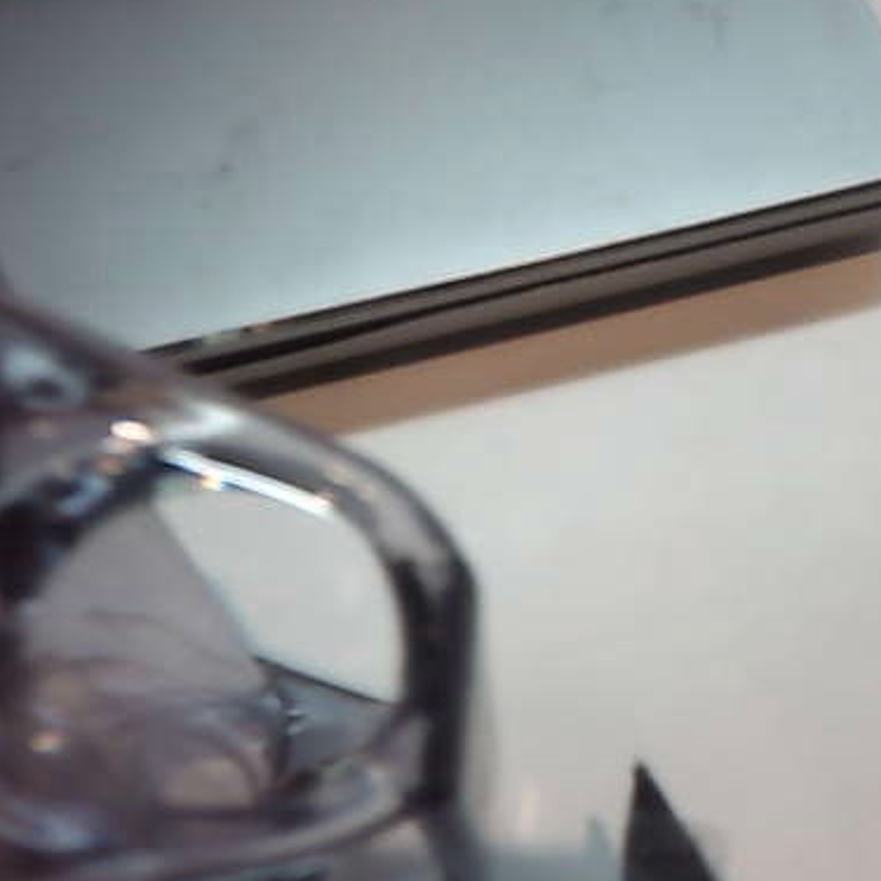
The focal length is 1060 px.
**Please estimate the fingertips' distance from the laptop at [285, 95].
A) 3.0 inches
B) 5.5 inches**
B)

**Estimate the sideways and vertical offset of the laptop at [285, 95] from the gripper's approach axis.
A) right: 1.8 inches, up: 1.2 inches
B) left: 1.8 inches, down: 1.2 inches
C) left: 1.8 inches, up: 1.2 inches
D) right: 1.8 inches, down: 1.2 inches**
C)

